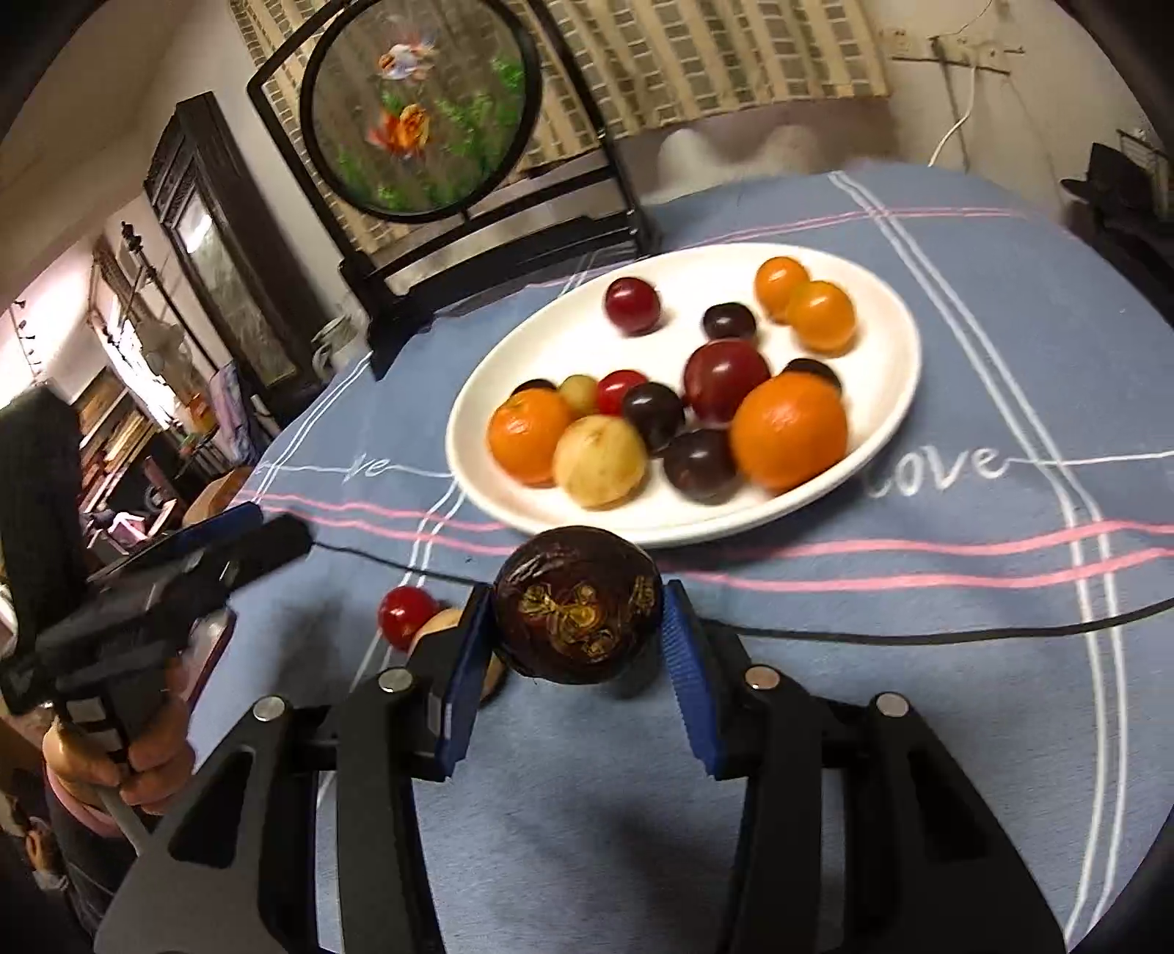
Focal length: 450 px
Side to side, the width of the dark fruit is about 44 mm.
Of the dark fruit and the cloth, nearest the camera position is the dark fruit.
